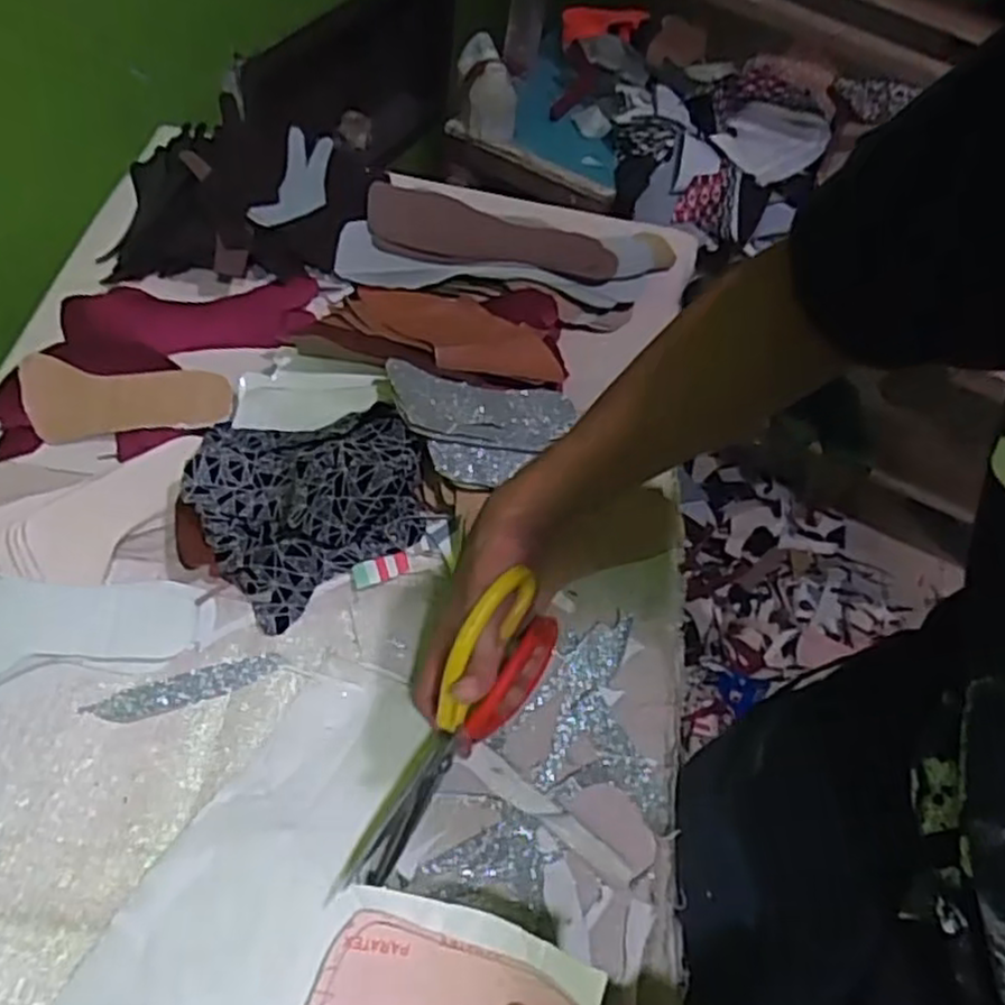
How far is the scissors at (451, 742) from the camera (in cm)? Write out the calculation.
Edge pixels: (532, 573), (375, 887)
Physical span across the line of sight ≈ 21.4 cm
Span in the image = √((532 − 375)² + (887 − 573)²) = 351 px
Focal length ≈ 810 px
Depth = focal length × physical span ÷ span in the image = 810 × 21.4 ÷ 351 = 49.4 cm
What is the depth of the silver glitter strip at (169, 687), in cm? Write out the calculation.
Edge pixels: (84, 714), (281, 658)
Physical span across the line of sight ≈ 14.4 cm
Span in the image = √((281 − 84)² + (714 − 658)²) = 205 px
Depth = focal length × physical span ÷ span in the image = 810 × 14.4 ÷ 205 = 56.9 cm
